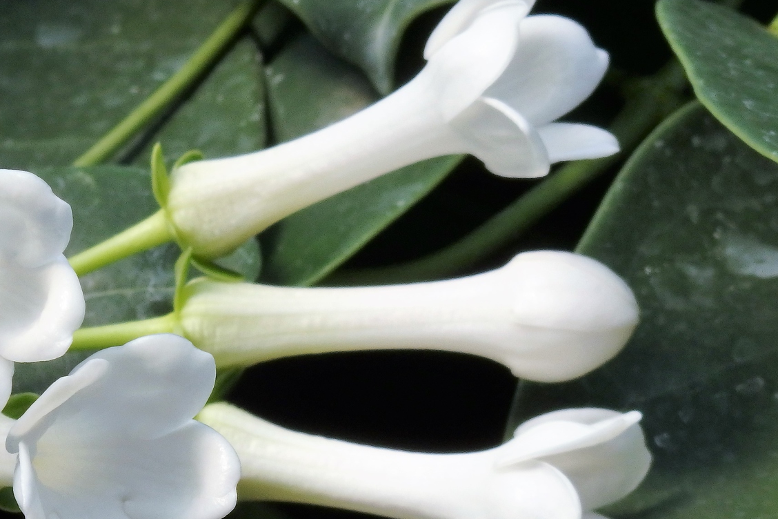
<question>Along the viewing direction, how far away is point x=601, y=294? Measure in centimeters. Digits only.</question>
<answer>18</answer>
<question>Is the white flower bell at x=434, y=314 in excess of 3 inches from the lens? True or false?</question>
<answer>True.</answer>
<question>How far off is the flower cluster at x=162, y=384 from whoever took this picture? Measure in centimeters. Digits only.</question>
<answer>17</answer>
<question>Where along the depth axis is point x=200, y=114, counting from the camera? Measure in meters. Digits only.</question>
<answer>0.23</answer>
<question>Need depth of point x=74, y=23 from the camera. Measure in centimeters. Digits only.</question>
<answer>24</answer>
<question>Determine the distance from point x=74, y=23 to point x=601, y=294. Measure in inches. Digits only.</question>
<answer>4</answer>
